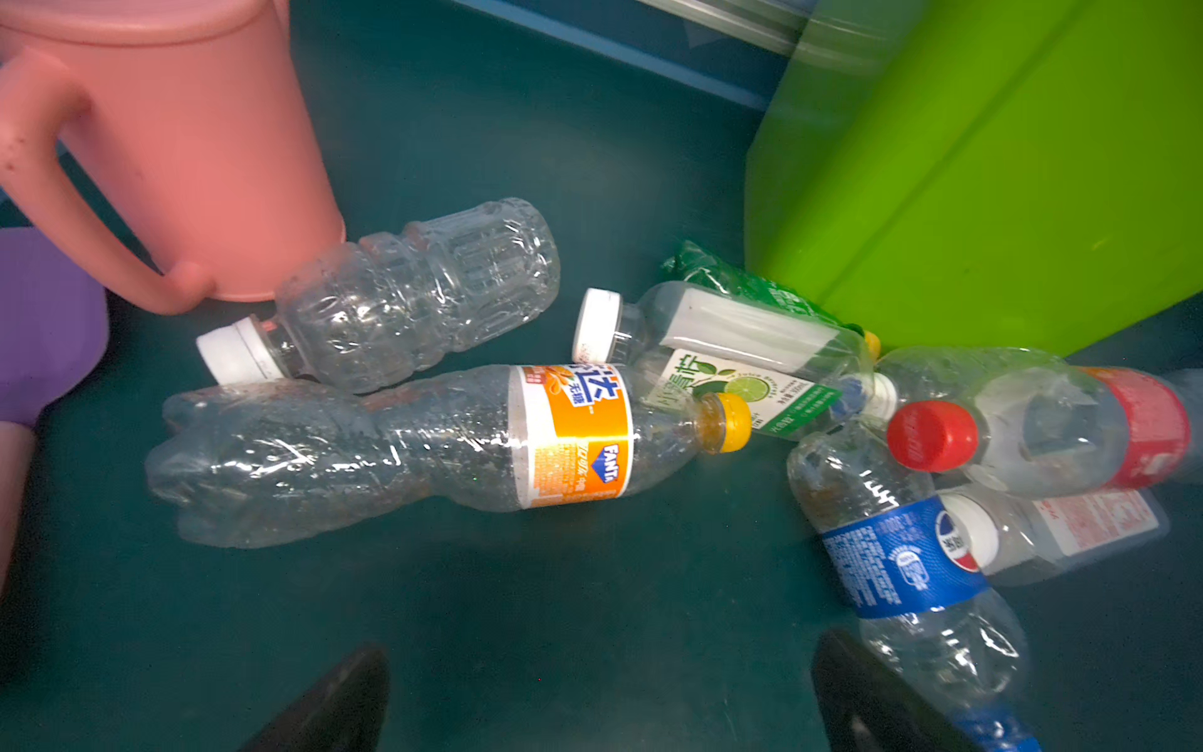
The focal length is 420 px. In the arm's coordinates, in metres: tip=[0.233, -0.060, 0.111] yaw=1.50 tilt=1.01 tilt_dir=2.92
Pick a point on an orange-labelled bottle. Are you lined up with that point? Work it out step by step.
Orange-labelled bottle: pixel (403, 449)
Where the gripper would land if lowered straight down: (531, 662)
Gap right in the image ≈ -0.059 m
Gap up in the image ≈ 0.066 m
Image right, in the arm's axes = (cos(yaw), sin(yaw)) = (cos(1.50), sin(1.50)) = (0.071, 0.997)
Image up, in the arm's axes = (-sin(yaw), cos(yaw)) = (-0.997, 0.071)
Move = gap right · image right + gap up · image up = -0.059 · (0.071, 0.997) + 0.066 · (-0.997, 0.071) = (-0.070, -0.054) m
Target = tip + move = (0.233, -0.060) + (-0.070, -0.054) = (0.163, -0.114) m
Distance to move = √((-0.070)² + (-0.054)²) = 0.088 m
Lined up (within 0.02 m)? 0.088 ≥ 0.02, so no
